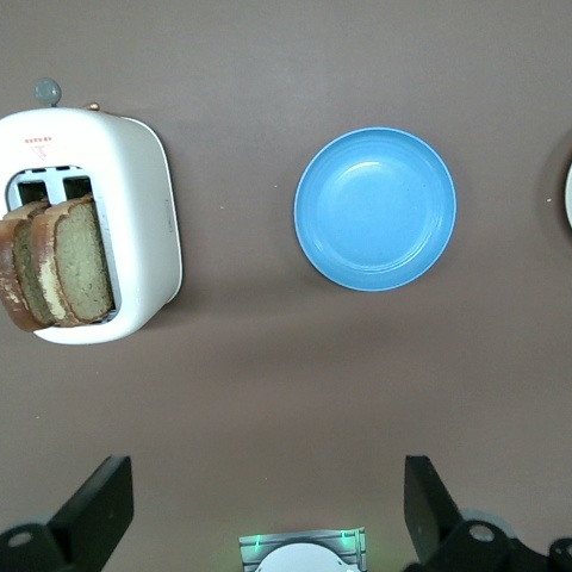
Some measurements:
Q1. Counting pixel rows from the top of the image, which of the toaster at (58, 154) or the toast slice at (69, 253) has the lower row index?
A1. the toaster

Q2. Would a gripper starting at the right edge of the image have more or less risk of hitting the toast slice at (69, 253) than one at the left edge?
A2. less

